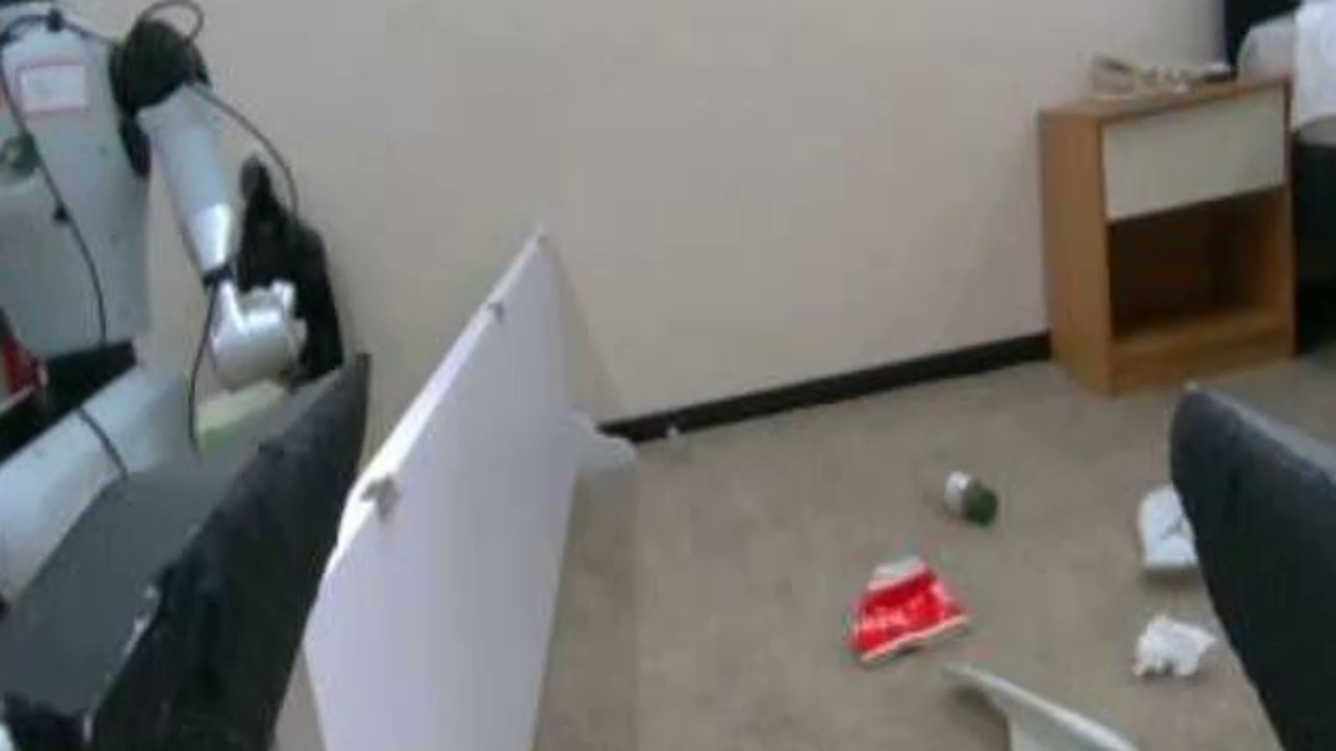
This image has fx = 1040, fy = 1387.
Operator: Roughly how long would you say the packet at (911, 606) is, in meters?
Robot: roughly 0.154 meters
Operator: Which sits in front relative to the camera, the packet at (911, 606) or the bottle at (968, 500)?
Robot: the packet
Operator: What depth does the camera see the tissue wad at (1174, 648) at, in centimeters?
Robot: roughly 124.7 centimeters
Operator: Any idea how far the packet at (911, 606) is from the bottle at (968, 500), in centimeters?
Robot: roughly 33.4 centimeters
